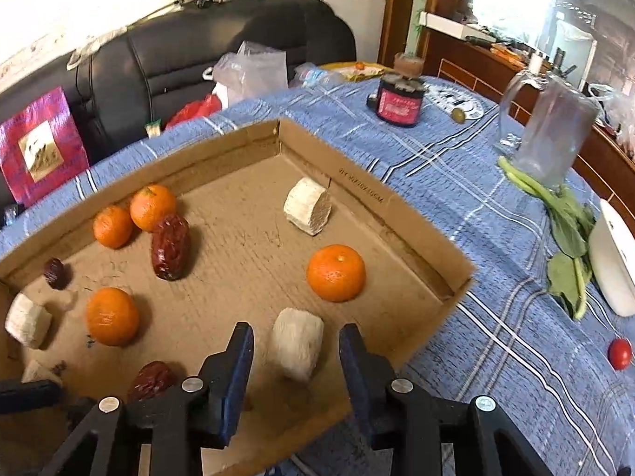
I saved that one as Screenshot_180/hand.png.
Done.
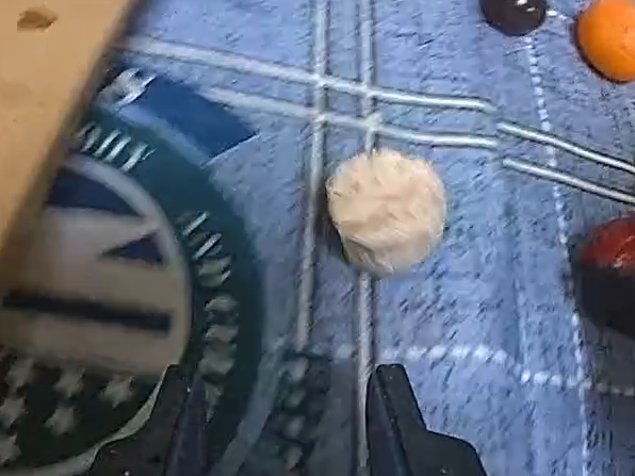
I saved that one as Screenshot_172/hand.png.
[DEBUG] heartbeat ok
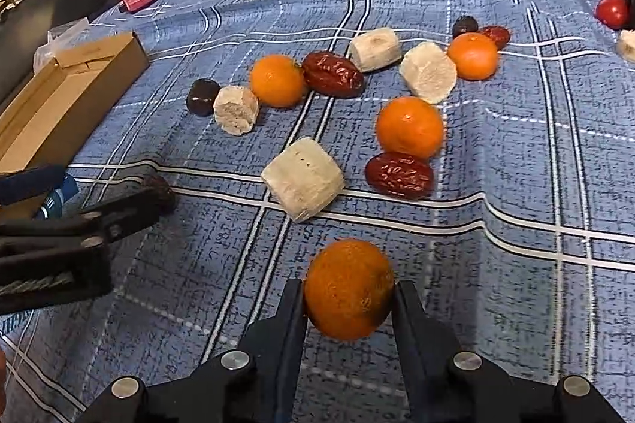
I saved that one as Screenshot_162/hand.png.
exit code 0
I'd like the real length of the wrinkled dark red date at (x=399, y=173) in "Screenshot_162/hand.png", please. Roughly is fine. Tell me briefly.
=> I make the wrinkled dark red date at (x=399, y=173) in "Screenshot_162/hand.png" about 3 cm.
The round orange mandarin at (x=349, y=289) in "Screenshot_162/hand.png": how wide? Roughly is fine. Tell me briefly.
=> Around 3 cm across.
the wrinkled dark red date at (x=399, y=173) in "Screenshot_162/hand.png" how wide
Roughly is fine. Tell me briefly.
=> My estimate is 2 cm.
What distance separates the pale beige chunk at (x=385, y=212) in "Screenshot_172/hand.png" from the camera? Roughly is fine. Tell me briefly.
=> It's 15 cm away.
